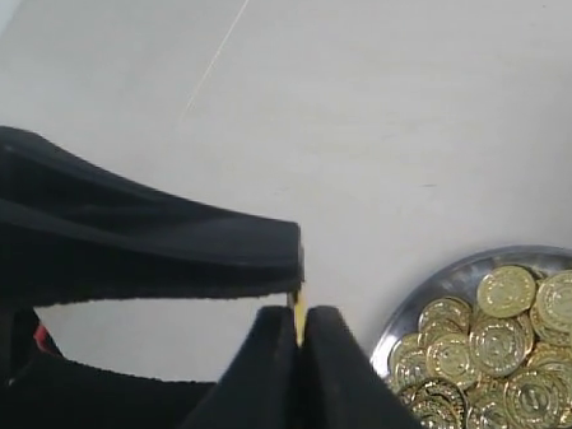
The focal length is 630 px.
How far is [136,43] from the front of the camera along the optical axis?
1.009 metres

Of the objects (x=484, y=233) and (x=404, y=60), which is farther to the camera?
(x=404, y=60)

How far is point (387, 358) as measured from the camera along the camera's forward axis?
41.0cm

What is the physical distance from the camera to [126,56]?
1016 millimetres

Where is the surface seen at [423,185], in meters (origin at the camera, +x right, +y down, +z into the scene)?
(0.102, -0.022, 0.464)

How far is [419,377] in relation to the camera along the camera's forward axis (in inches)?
15.29

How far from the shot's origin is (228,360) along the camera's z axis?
540 millimetres

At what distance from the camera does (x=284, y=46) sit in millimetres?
684

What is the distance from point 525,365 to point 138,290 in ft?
0.958

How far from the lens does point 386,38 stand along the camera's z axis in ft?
1.855

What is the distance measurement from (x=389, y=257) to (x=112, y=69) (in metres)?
0.735

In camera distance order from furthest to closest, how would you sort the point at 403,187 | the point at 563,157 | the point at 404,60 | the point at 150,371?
1. the point at 150,371
2. the point at 404,60
3. the point at 403,187
4. the point at 563,157

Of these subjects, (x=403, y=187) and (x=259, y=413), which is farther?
(x=403, y=187)

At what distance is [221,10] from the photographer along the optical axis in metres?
0.837

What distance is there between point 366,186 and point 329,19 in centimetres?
22.7

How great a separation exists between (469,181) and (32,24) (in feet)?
4.366

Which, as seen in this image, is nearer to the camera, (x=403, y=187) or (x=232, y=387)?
(x=232, y=387)

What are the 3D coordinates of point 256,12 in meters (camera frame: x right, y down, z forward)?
(-0.036, -0.251, 0.766)

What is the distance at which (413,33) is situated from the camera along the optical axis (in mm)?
542

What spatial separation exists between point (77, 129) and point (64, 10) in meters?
0.478

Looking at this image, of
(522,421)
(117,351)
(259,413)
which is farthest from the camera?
(117,351)

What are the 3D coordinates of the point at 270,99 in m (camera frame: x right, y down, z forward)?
(-0.016, -0.122, 0.661)
